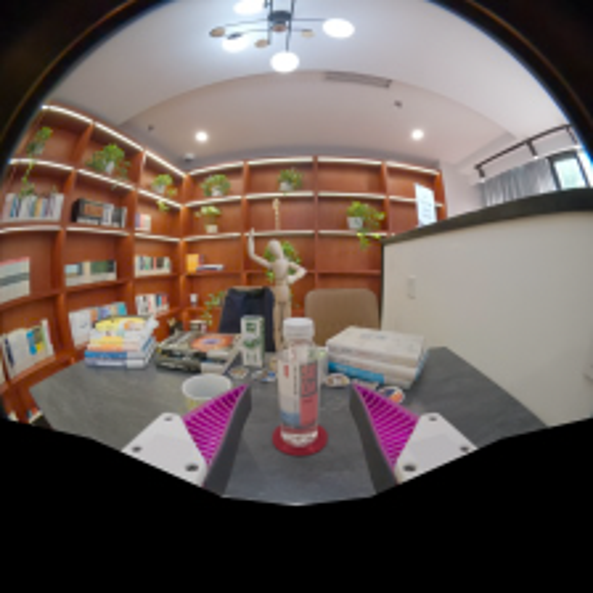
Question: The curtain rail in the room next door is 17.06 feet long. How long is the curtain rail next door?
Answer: 17.06 feet

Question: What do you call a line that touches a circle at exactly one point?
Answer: A line that touches a circle at exactly one point is called a tangent.

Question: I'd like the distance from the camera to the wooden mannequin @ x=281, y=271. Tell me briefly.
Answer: The wooden mannequin @ x=281, y=271 sits about 53.8 centimeters away.

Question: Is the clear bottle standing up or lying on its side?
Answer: Standing upright

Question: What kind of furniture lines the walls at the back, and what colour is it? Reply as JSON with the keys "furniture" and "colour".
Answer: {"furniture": "bookshelves", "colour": "reddish brown"}

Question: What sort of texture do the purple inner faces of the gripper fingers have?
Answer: Ridged, with parallel ribs

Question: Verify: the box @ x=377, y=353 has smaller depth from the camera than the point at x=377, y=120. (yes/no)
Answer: yes

